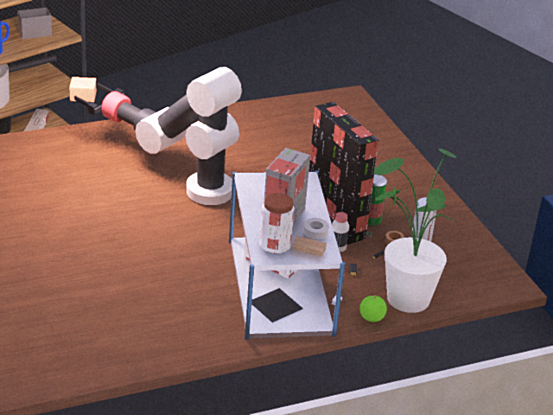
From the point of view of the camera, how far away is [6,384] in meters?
2.698

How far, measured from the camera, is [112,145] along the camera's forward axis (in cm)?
352.4

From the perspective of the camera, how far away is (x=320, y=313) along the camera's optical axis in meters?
2.947

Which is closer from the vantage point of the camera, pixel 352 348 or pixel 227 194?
pixel 227 194

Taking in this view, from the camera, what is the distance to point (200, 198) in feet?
10.821

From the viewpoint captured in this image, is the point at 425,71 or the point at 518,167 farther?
the point at 425,71

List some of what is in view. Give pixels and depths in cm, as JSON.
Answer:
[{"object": "bottle", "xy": [340, 230], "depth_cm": 313.9}]

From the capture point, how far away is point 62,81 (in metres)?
4.444

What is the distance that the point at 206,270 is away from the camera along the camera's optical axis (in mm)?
3078

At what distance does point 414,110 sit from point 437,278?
2.823 m

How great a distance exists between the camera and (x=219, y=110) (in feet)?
10.420

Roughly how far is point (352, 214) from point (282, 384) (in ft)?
3.727

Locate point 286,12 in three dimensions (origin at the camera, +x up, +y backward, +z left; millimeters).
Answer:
(1001, -6375, -51)

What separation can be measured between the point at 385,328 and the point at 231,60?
3231mm

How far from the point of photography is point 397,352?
4.292 meters

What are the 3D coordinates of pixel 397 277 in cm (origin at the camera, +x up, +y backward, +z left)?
(-16.4, -293.1, -28.5)

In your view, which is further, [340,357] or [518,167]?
[518,167]

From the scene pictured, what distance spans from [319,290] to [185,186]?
568mm
